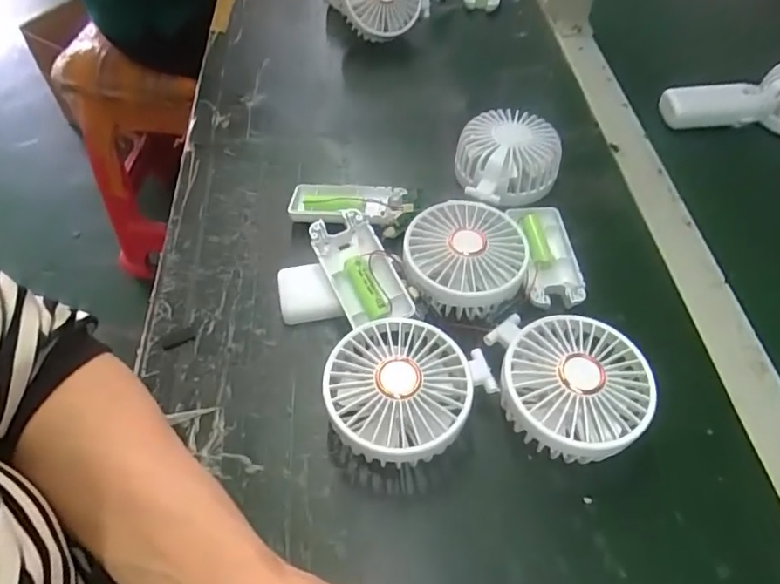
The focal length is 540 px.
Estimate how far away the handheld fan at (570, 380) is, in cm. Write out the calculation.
Edges: (500, 389), (656, 389)
Physical span ≈ 9.7 cm
Span in pixels = 656 - 500 = 156 px
Distance = focal length * physical span / span in pixels = 540 * 9.7 / 156 = 33.6 cm
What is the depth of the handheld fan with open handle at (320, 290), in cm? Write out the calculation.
Edges: (357, 184), (357, 326)
Physical span ≈ 10.8 cm
Span in pixels = 326 - 184 = 142 px
Distance = focal length * physical span / span in pixels = 540 * 10.8 / 142 = 41.1 cm
